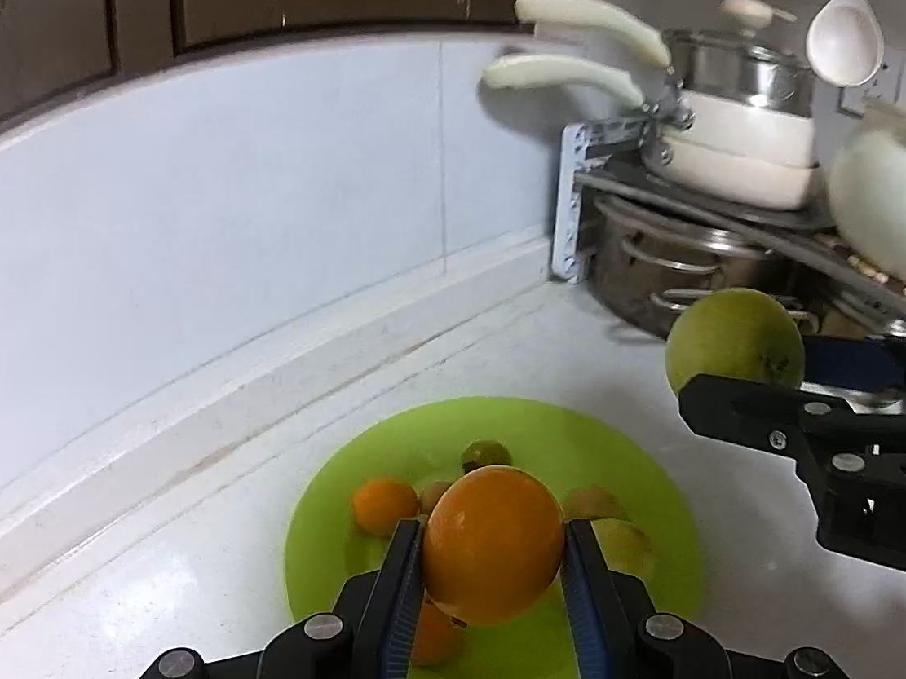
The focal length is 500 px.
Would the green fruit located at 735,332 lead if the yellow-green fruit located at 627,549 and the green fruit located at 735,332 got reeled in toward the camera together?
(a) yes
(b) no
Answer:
(a)
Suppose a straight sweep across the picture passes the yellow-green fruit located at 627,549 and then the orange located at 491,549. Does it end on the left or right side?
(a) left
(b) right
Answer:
(a)
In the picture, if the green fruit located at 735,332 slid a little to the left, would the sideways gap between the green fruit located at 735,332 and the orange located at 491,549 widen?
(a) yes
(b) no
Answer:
(b)
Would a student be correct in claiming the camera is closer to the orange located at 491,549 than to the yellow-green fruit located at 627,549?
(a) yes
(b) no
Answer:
(a)
